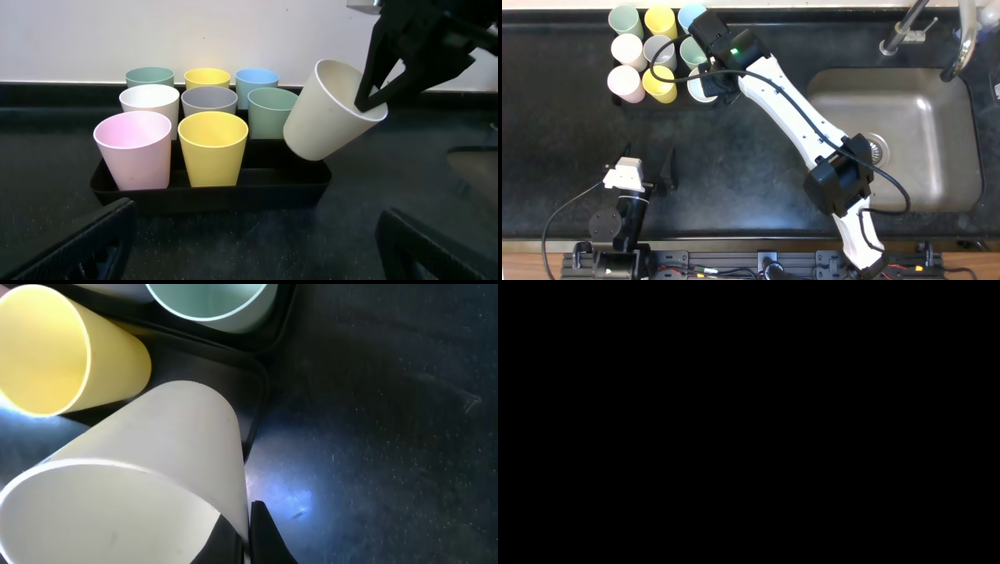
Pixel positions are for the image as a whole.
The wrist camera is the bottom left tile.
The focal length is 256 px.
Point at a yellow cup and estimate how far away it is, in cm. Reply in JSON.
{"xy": [71, 362], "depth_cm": 18.0}
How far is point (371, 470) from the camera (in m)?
0.204
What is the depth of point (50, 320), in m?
0.162
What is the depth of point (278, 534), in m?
0.075
